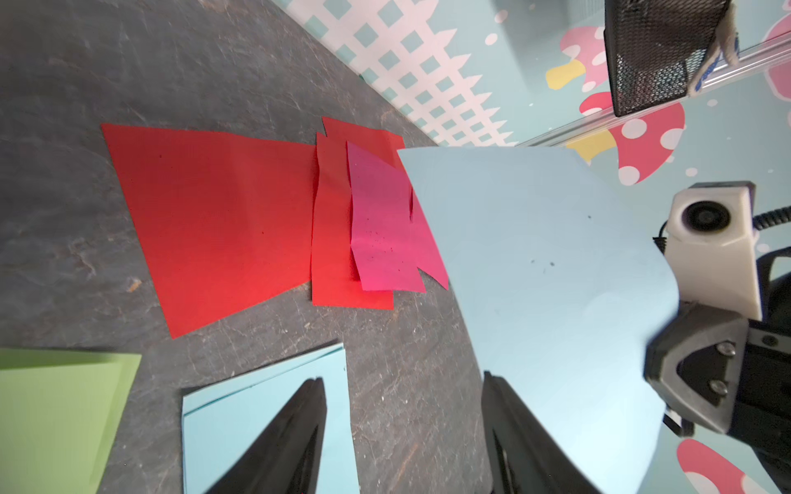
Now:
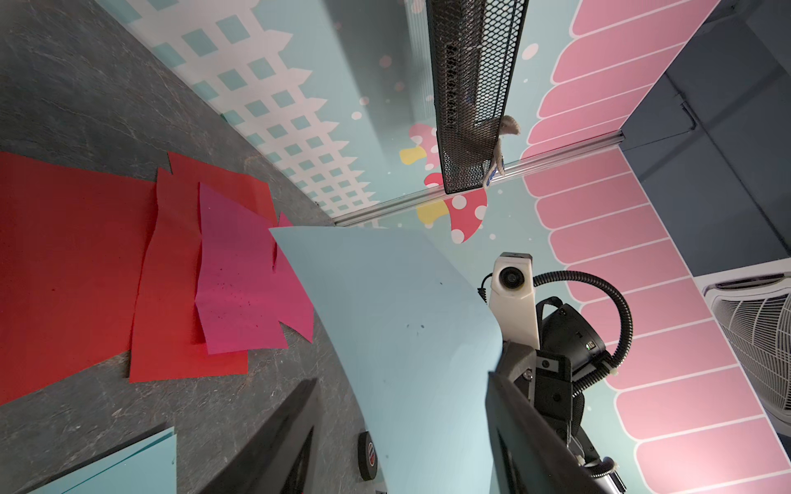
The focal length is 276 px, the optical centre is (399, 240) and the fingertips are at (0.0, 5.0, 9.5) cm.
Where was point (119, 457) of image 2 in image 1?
[311, 357]
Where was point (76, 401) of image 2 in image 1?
[283, 313]
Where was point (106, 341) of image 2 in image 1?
[295, 272]
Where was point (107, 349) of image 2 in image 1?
[297, 278]
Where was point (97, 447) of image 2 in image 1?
[298, 347]
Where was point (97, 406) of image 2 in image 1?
[295, 319]
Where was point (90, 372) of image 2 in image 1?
[289, 294]
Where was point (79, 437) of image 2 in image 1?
[287, 338]
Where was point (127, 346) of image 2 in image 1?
[309, 277]
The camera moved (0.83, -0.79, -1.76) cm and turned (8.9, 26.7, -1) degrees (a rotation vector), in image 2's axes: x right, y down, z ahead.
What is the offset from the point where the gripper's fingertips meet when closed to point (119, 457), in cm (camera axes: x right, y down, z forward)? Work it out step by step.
Match in image 1: (311, 357)
Lens distortion: small, but non-square pixels can throw off triangulation
Estimated depth ≈ 20.8 cm
Right of the camera ≈ -21.2 cm
Down from the camera ≈ 15.4 cm
From the fingertips = (right, down, depth) - fingertips = (-21.2, 15.4, 20.8) - (0.0, 5.0, 9.5) = (-21.2, 10.4, 11.3) cm
If I closed now, would that point be between the fingertips? no
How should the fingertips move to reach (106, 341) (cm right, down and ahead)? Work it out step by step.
Match in image 1: (295, 272)
Lens distortion: small, but non-square pixels can throw off triangulation
Estimated depth ≈ 21.8 cm
Right of the camera ≈ -23.2 cm
Down from the camera ≈ 7.5 cm
From the fingertips = (right, down, depth) - fingertips = (-23.2, 7.5, 21.8) - (0.0, 5.0, 9.5) = (-23.2, 2.5, 12.3) cm
If I closed now, would that point be between the fingertips? no
